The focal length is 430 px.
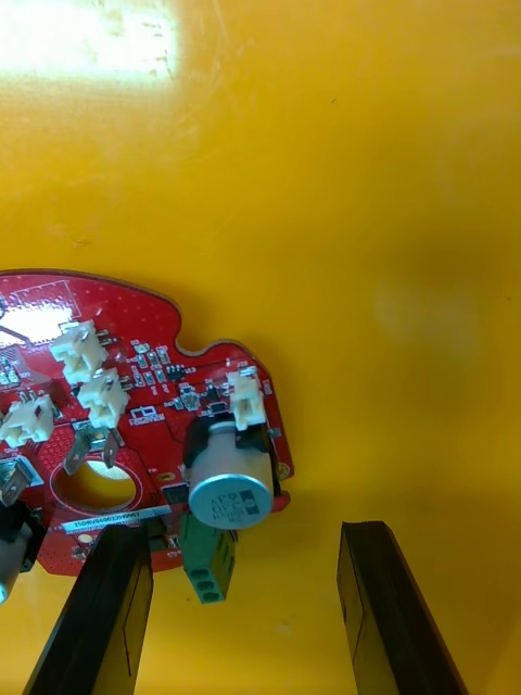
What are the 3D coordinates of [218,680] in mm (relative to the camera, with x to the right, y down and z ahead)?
(-10, 114, 141)

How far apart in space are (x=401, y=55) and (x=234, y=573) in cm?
13.1

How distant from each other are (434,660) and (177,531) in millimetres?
64

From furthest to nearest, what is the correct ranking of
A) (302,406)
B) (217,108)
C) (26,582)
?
(26,582), (302,406), (217,108)

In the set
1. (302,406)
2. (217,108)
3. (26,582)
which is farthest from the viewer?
(26,582)

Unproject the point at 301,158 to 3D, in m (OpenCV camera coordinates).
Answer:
(0.010, -0.034, 0.080)

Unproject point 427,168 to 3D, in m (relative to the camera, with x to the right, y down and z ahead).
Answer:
(0.034, -0.032, 0.081)

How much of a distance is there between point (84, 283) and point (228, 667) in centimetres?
13.5

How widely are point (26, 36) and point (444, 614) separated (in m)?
0.177

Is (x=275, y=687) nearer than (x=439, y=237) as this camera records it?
No

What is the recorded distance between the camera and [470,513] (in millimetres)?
114

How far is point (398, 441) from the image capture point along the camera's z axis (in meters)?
0.105

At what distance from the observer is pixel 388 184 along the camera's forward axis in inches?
3.23

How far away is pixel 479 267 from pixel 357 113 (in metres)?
0.040

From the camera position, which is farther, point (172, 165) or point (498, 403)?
point (498, 403)

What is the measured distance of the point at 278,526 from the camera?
0.115 m

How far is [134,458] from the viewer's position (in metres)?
0.096

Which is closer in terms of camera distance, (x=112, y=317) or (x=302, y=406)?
(x=112, y=317)

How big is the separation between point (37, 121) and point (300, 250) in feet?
0.180

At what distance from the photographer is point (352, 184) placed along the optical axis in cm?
8.2

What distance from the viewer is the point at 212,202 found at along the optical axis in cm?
8.3

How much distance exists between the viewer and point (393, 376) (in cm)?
9.8

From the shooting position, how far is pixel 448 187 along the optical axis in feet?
0.270
